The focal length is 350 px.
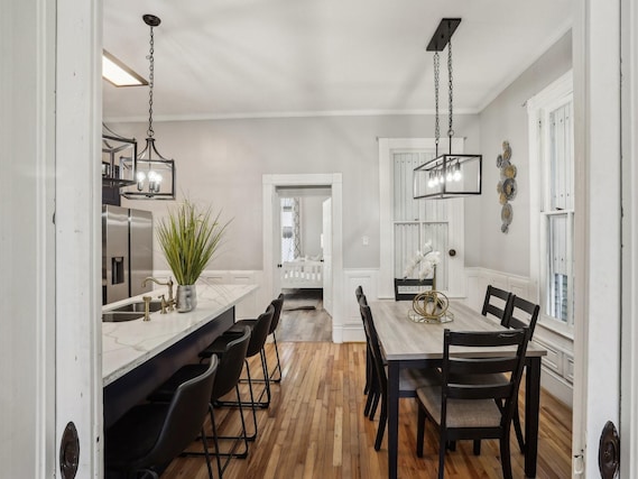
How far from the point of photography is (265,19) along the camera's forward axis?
2.56 meters

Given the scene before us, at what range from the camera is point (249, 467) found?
2017 millimetres

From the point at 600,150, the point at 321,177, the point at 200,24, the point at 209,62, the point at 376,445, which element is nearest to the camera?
the point at 600,150

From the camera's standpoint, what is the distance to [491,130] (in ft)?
12.8

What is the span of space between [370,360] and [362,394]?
512 millimetres

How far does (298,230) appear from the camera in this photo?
29.8ft

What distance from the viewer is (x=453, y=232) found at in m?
4.33

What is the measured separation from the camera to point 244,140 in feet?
14.9

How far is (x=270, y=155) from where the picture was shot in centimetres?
452

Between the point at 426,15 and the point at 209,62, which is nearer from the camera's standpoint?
the point at 426,15

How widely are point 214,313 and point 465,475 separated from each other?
1761 millimetres

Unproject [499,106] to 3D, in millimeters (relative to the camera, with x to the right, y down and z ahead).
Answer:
(1975, -1457, 3706)

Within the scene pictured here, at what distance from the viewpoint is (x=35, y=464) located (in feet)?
1.95

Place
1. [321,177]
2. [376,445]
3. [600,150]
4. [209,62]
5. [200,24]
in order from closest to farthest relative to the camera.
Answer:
[600,150] → [376,445] → [200,24] → [209,62] → [321,177]

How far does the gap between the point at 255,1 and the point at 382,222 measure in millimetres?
2734

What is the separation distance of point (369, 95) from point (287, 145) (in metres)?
1.21

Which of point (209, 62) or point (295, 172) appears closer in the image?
point (209, 62)

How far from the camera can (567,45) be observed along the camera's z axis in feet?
8.30

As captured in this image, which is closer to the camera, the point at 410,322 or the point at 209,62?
the point at 410,322

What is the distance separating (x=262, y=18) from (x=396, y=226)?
9.00 feet

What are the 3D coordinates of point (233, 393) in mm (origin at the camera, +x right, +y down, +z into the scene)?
(-731, 1327, 3034)

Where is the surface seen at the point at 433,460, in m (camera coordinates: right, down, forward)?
(0.68, 1.31, 2.02)

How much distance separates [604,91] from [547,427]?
2.59 m
